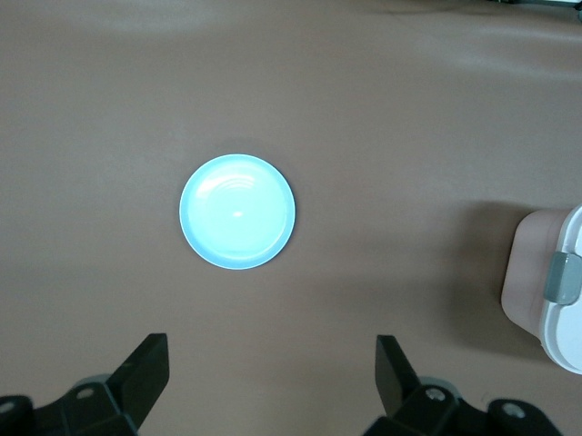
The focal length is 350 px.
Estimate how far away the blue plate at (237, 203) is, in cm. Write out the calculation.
Real span ≈ 18.7 cm
Edges: (179, 212), (295, 212)
Apparent span = 295 - 179 = 116 px
Depth = focal length * real span / apparent span = 350 * 18.7 / 116 = 56.4 cm
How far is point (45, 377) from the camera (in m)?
0.592
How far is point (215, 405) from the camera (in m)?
0.599
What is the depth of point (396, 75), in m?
0.578
